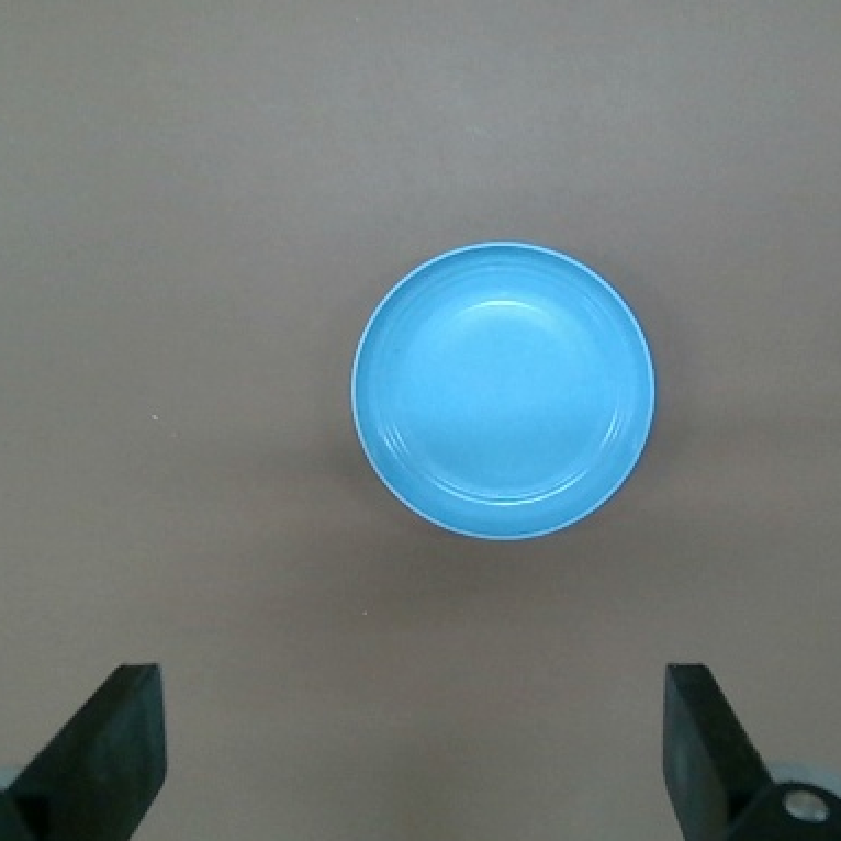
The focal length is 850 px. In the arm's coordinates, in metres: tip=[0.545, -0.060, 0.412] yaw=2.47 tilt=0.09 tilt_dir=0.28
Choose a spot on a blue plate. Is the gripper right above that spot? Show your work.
Blue plate: pixel (503, 389)
Where the gripper would land: (487, 355)
Gap right in the image ≈ 0.011 m
Gap up in the image ≈ -0.023 m
Image right, in the arm's axes = (cos(yaw), sin(yaw)) = (cos(2.47), sin(2.47)) = (-0.783, 0.622)
Image up, in the arm's axes = (-sin(yaw), cos(yaw)) = (-0.622, -0.783)
Move = gap right * image right + gap up * image up = 0.011 * (-0.783, 0.622) + (-0.023) * (-0.622, -0.783) = (0.006, 0.025) m
Target = tip + move = (0.545, -0.060) + (0.006, 0.025) = (0.551, -0.035) m
Length of the move = sqrt(0.006^2 + 0.025^2) = 0.026 m
Lined up (within 0.02 m)? 0.026 >= 0.02, so no
